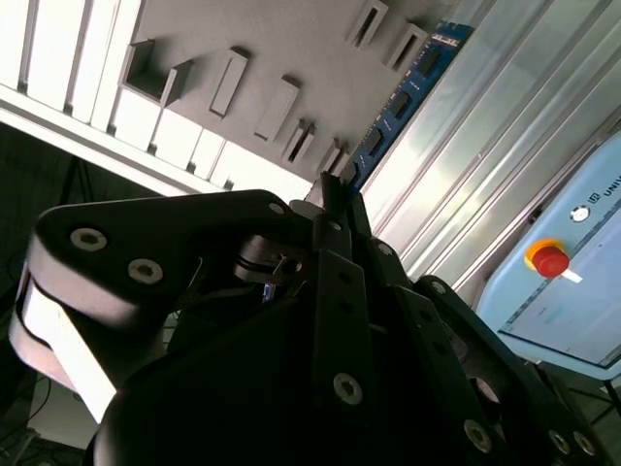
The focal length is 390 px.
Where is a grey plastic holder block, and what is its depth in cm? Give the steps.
Pixel: (365, 21)
Edges: (355, 17), (377, 29)
Apparent size = √((377 - 355)² + (29 - 17)²) = 25 px
Real size ≈ 1.8 cm
Depth = focal length · real size / apparent size = 390 · 1.8 / 25 = 28.1 cm
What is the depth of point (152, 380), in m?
0.059
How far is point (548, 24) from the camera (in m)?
0.304
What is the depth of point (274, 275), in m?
0.109
